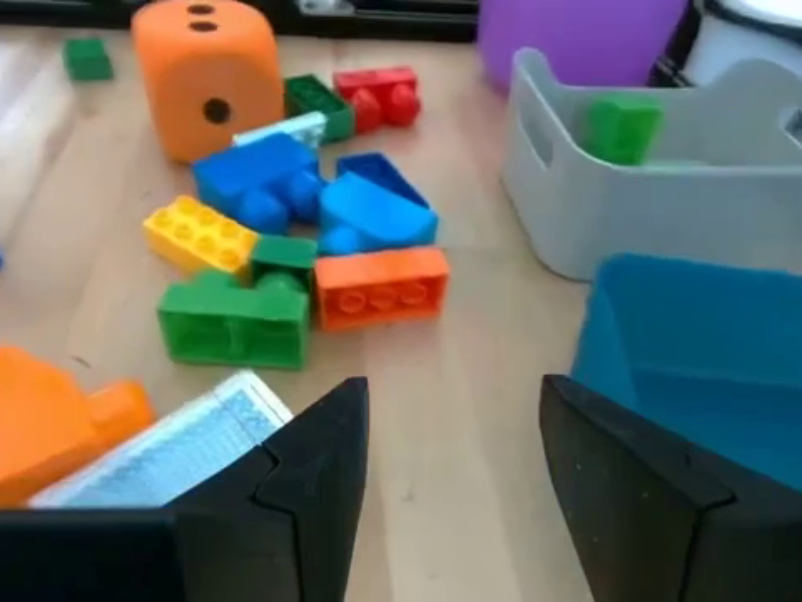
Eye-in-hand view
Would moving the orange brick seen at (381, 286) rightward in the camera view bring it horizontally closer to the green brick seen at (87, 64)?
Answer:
no
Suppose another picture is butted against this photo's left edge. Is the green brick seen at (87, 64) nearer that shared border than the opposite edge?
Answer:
yes
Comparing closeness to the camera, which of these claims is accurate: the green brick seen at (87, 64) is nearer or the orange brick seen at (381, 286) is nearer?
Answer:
the orange brick is nearer
